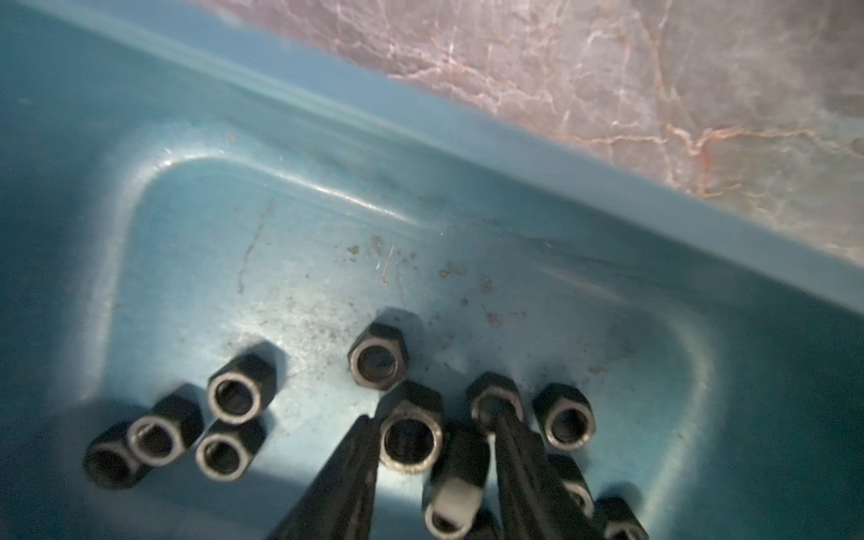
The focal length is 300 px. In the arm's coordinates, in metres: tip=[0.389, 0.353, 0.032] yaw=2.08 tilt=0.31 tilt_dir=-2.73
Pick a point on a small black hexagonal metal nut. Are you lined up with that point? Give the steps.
Small black hexagonal metal nut: pixel (562, 407)
Where the gripper would land: (434, 433)
Error right in the image ≈ 0.044 m
Error up in the image ≈ 0.004 m
Image right, in the arm's axes = (cos(yaw), sin(yaw)) = (cos(2.08), sin(2.08)) = (-0.487, 0.873)
Image up, in the arm's axes = (-sin(yaw), cos(yaw)) = (-0.873, -0.487)
Move = error right × image right + error up × image up = 0.044 × (-0.487, 0.873) + 0.004 × (-0.873, -0.487) = (-0.025, 0.036) m
New position = tip + move = (0.389, 0.353) + (-0.025, 0.036) = (0.364, 0.389) m
Distance to move = √((-0.025)² + 0.036²) = 0.044 m
Lined up (within 0.02 m)? 0.044 ≥ 0.02, so no
